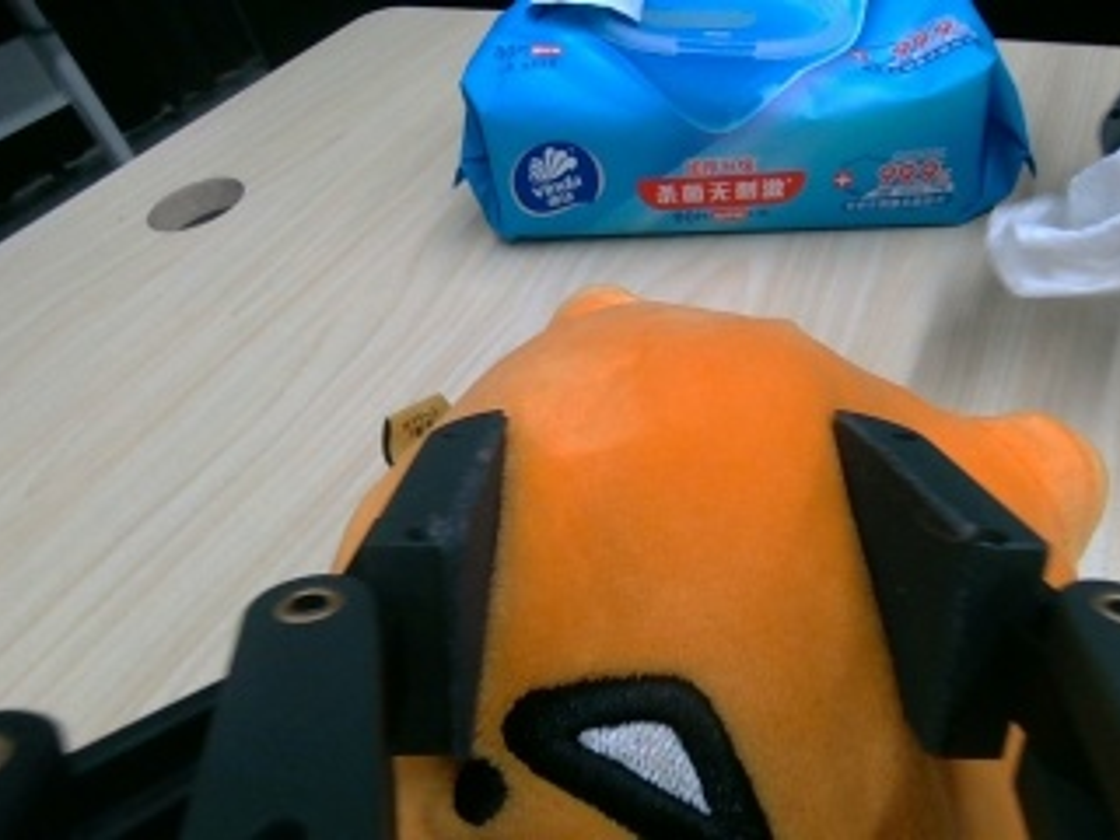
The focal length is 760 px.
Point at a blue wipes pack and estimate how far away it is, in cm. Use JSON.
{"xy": [677, 113], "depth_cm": 26.9}
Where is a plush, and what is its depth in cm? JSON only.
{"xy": [691, 708], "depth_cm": 8.2}
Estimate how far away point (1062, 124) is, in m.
0.327
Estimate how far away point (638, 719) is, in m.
0.082
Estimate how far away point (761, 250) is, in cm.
29.6
